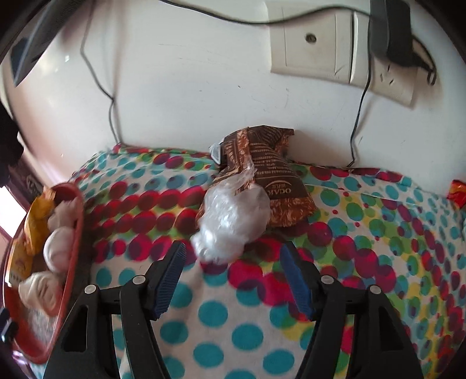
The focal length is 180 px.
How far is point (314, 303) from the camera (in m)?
0.061
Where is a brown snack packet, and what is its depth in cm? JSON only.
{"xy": [266, 144], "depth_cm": 16.2}
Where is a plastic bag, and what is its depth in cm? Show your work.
Position in the image: (233, 220)
Edge pixels: (209, 188), (250, 241)
Size in the image = √((250 − 209)² + (241 − 188)²) = 67 px
Actual size ≈ 4.7 cm
Distance from the camera = focal length × actual size / size in the image = 180 × 4.7 / 67 = 12.6 cm
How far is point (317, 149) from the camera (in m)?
0.206
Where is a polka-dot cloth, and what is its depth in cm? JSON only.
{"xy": [233, 321], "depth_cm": 11.9}
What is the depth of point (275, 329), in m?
0.110
